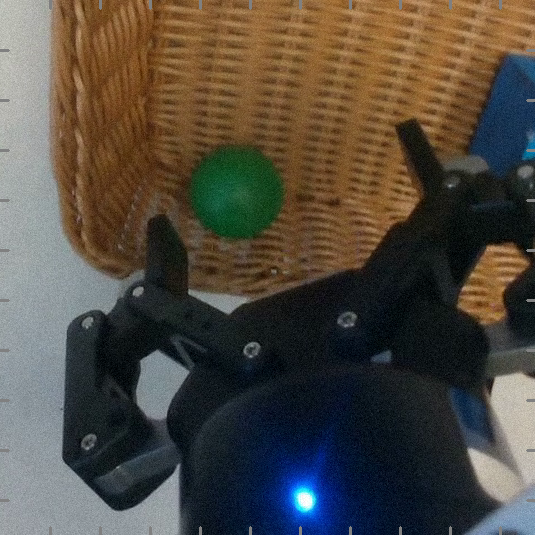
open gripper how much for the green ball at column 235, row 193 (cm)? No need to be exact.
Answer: 4 centimetres
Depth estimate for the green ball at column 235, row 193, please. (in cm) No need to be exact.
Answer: 31 centimetres
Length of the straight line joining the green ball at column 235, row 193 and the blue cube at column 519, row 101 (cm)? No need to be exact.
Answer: 12 centimetres
